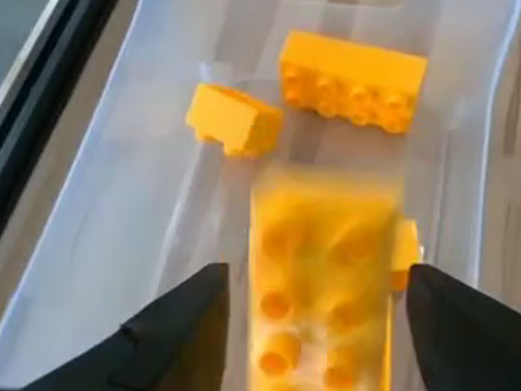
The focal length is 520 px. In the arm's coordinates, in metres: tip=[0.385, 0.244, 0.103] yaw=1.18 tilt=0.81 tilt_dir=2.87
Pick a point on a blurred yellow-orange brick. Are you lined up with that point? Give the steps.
Blurred yellow-orange brick: pixel (318, 314)
Spot straight below the gripper: (328, 297)
Offset right in the image ~ -0.003 m
Offset up in the image ~ -0.003 m
Image right, in the arm's axes = (cos(yaw), sin(yaw)) = (cos(1.18), sin(1.18)) = (0.381, 0.925)
Image up, in the arm's axes = (-sin(yaw), cos(yaw)) = (-0.925, 0.381)
Move = offset right * image right + offset up * image up = -0.003 * (0.381, 0.925) + (-0.003) * (-0.925, 0.381) = (0.002, -0.004) m
Goal = tip + move = (0.385, 0.244) + (0.002, -0.004) = (0.387, 0.240) m
Distance to move = sqrt(0.002**2 + (-0.004)**2) = 0.004 m
Lined up (within 0.02 m)? 0.004 < 0.02, so yes
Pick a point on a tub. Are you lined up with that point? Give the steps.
Tub: pixel (84, 253)
Spot straight below the gripper: (328, 297)
Offset right in the image ~ -0.117 m
Offset up in the image ~ 0.053 m
Image right, in the arm's axes = (cos(yaw), sin(yaw)) = (cos(1.18), sin(1.18)) = (0.381, 0.925)
Image up, in the arm's axes = (-sin(yaw), cos(yaw)) = (-0.925, 0.381)
Move = offset right * image right + offset up * image up = -0.117 * (0.381, 0.925) + 0.053 * (-0.925, 0.381) = (-0.094, -0.088) m
Goal = tip + move = (0.385, 0.244) + (-0.094, -0.088) = (0.291, 0.156) m
Distance to move = sqrt((-0.094)**2 + (-0.088)**2) = 0.129 m
Lined up (within 0.02 m)? 0.129 >= 0.02, so no
